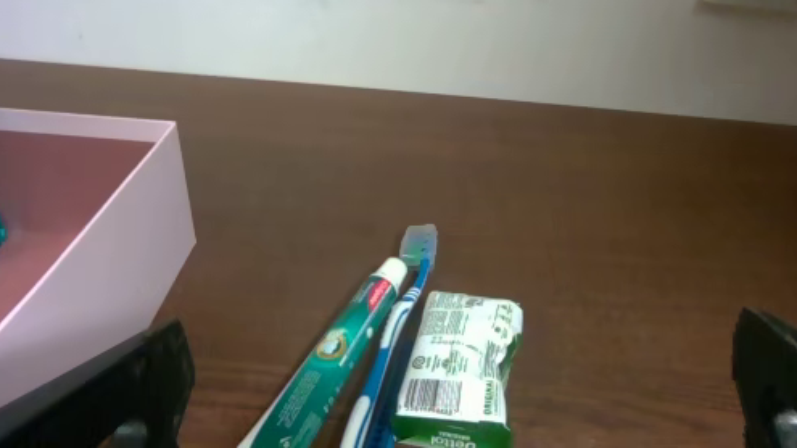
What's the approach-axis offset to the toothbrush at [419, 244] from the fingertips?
approximately 23.1 centimetres
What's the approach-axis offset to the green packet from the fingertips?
approximately 9.6 centimetres
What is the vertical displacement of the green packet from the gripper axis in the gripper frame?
down by 12.9 centimetres
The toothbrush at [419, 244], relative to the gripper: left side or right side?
left
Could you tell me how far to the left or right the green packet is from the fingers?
right by 0.4 centimetres
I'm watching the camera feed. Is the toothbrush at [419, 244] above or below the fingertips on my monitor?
above
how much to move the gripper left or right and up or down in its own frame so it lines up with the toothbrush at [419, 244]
left by 1.7 centimetres, down by 13.4 centimetres
